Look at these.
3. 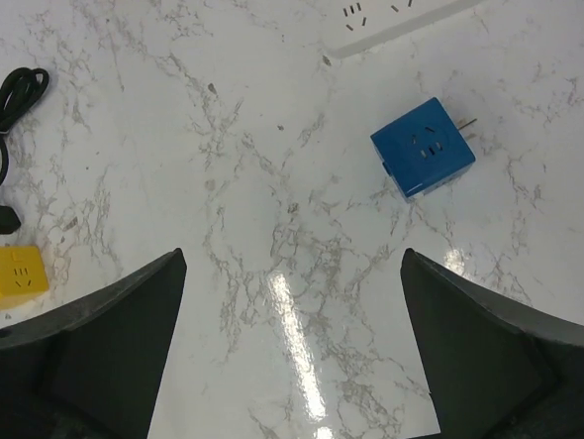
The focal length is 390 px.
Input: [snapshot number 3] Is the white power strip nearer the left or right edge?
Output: right
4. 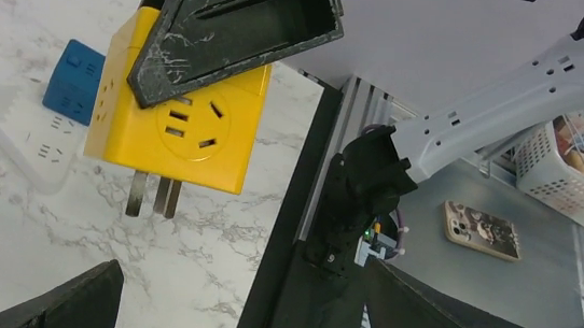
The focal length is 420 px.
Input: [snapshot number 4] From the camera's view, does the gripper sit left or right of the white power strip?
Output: right
